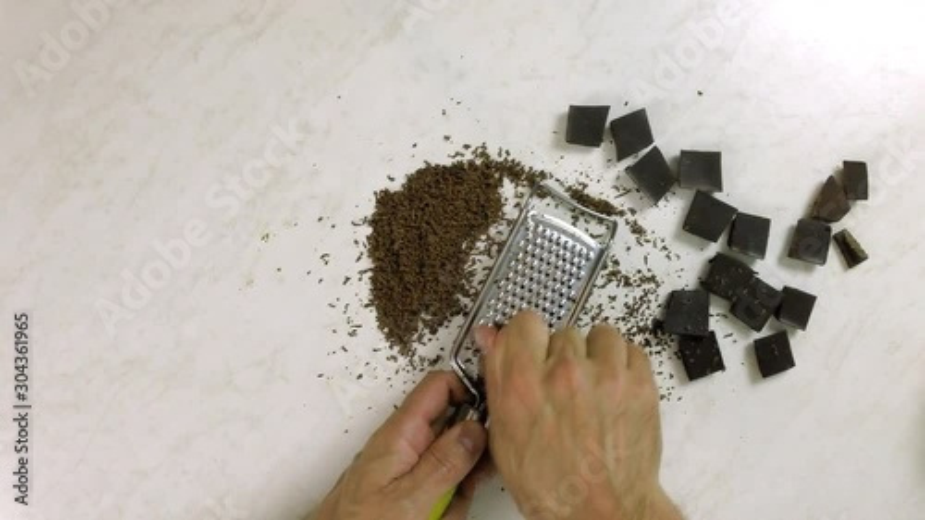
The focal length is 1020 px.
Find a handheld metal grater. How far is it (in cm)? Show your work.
Location: (535, 276)
Edge pixels: (454, 420), (585, 208)
Span in the image = √((585 - 454)² + (420 - 208)²) = 249 px
Real span ≈ 13.9 cm
Depth = focal length × real span / span in the image = 1020 × 13.9 / 249 = 56.9 cm
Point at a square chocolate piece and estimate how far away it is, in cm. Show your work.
Location: (653, 174)
Edge pixels: (646, 152), (657, 202)
Span in the image = √((657 - 646)² + (202 - 152)²) = 51 px
Real span ≈ 3.0 cm
Depth = focal length × real span / span in the image = 1020 × 3.0 / 51 = 60.0 cm
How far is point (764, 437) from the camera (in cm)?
60.1
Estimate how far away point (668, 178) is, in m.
0.589
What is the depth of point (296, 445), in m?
0.592
